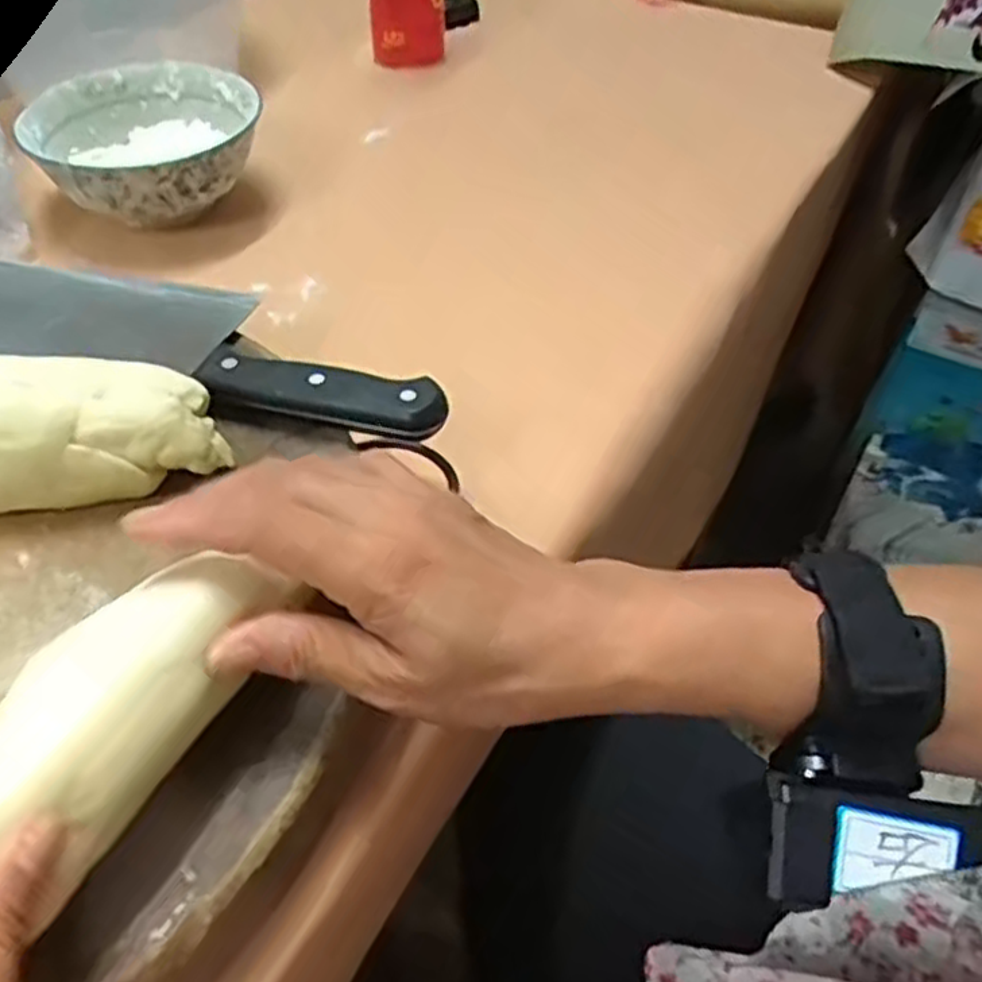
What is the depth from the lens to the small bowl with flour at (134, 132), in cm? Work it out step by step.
Edges: (12, 133), (255, 133)
Physical size across the view ~ 15.7 cm
Size in pixels = 255 - 12 = 243 px
Focal length ~ 870 px
Distance from the camera = focal length * physical size / size in pixels = 870 * 15.7 / 243 = 56.2 cm
